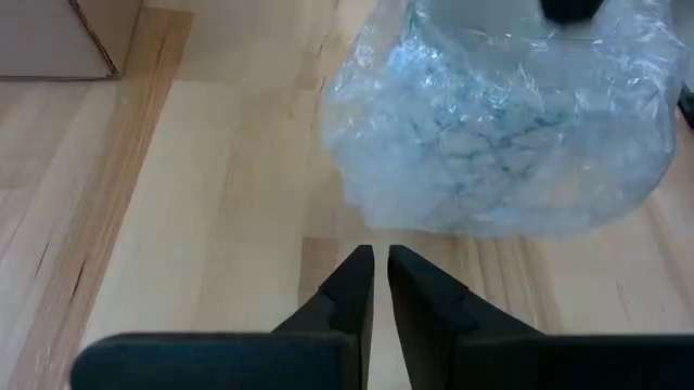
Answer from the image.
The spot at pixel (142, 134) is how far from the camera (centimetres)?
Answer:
It's roughly 20.3 cm from the lens.
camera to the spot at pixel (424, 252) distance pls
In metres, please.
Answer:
I'd estimate 0.192 m.
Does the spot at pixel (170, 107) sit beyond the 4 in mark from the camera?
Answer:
Yes
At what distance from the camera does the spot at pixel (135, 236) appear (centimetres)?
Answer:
17.5 cm from the camera.
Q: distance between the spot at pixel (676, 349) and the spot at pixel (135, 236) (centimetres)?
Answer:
Just about 19.9 cm.
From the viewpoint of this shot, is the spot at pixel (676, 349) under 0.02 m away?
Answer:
No
